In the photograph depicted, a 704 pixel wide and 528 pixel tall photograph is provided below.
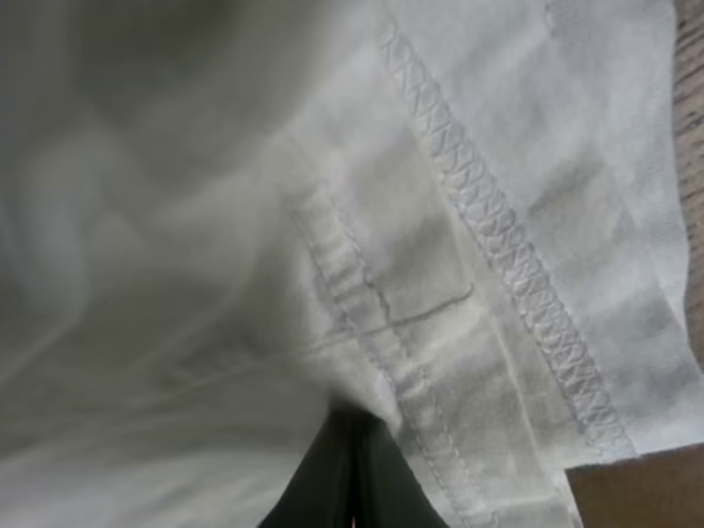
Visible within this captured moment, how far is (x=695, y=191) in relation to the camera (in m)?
0.069

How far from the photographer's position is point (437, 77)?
0.065m

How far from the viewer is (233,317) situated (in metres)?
0.083

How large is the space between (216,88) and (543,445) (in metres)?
0.087

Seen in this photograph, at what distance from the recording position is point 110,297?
81 millimetres

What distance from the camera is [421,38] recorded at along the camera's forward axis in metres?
0.063

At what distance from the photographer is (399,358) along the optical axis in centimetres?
8.6

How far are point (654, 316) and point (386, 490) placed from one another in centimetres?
5.4

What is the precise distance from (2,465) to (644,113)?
0.136 meters

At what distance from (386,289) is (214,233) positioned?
29 mm

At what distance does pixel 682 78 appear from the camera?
61mm

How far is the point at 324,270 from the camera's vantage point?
79 mm

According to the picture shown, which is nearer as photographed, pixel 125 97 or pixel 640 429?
pixel 125 97

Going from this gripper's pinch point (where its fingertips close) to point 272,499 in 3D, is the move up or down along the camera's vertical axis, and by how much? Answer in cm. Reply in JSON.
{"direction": "down", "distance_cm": 2.0}

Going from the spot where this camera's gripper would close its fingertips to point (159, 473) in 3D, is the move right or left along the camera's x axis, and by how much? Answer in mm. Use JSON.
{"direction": "left", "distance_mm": 42}

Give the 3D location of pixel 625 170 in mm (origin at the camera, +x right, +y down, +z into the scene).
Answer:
(39, -13, 68)

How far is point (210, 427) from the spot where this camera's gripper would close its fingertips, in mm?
29

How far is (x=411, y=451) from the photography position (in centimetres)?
9.7

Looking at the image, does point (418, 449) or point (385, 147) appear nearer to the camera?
point (385, 147)

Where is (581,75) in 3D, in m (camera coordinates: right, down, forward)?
(0.031, -0.025, 0.063)

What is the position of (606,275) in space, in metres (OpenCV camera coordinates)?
(0.041, 0.002, 0.076)

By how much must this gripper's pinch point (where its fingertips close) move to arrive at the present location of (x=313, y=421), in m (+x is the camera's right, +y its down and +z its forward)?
(-0.008, -0.003, 0.000)

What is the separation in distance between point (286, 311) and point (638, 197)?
0.058m

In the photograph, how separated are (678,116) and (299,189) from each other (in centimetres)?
5.4

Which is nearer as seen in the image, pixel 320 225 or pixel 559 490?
pixel 320 225
